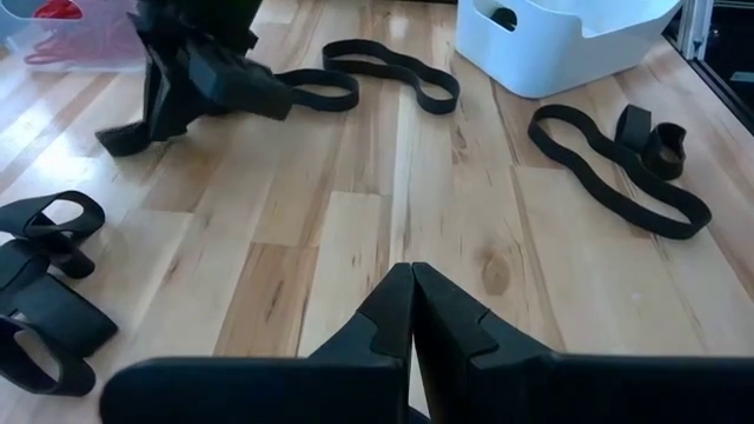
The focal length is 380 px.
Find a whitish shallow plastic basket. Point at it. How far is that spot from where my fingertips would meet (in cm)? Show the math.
Where the fingertips would meet: pixel (414, 281), depth ≈ 11.0 cm
Whitish shallow plastic basket: pixel (577, 40), depth ≈ 31.5 cm
Ahead = object depth − fingertip depth = 31.5 − 11.0 = 20.5 cm
Right of the fingertips ≈ 15.5 cm
Down from the fingertips ≈ -16.4 cm
Straight-line distance = √(ahead² + right² + down²) = √(20.5² + 15.5² + (-16.4)²) = 30.5 cm
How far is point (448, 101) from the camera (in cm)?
33.0
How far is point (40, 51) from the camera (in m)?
0.337
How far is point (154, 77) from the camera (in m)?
0.268
